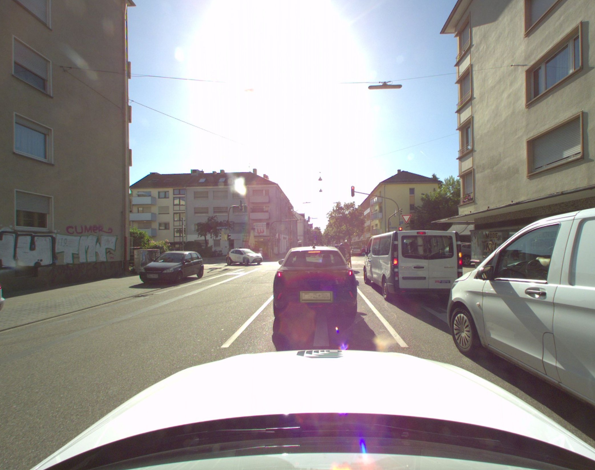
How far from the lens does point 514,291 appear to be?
275 cm

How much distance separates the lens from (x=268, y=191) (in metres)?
49.2

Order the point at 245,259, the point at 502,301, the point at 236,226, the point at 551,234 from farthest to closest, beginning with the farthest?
the point at 236,226, the point at 245,259, the point at 502,301, the point at 551,234

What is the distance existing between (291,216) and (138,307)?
6564 cm

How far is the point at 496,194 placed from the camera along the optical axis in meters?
12.4

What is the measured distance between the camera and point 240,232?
161 ft

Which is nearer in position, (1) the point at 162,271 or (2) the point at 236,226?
(1) the point at 162,271

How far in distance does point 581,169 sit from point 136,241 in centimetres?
2245

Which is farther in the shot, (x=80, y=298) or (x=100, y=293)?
(x=100, y=293)

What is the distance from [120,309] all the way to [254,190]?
42867mm

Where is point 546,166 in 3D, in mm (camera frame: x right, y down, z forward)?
(9262, -2506, 9793)

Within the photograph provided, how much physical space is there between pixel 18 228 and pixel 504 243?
584 inches

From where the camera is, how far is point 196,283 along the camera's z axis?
12598 millimetres

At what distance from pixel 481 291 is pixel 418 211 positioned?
141 ft

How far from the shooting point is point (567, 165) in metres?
8.68

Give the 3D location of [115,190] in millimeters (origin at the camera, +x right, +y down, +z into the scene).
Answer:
(-9650, -2304, 15600)

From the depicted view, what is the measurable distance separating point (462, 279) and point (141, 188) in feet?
185

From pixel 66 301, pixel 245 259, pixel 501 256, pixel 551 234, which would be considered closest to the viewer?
pixel 551 234

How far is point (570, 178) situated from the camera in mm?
8555

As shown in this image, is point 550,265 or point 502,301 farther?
point 502,301

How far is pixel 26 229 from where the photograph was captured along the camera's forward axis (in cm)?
1118

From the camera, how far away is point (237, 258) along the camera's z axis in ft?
87.0

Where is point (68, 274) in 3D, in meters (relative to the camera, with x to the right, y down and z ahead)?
(-9.88, 1.73, 12.71)
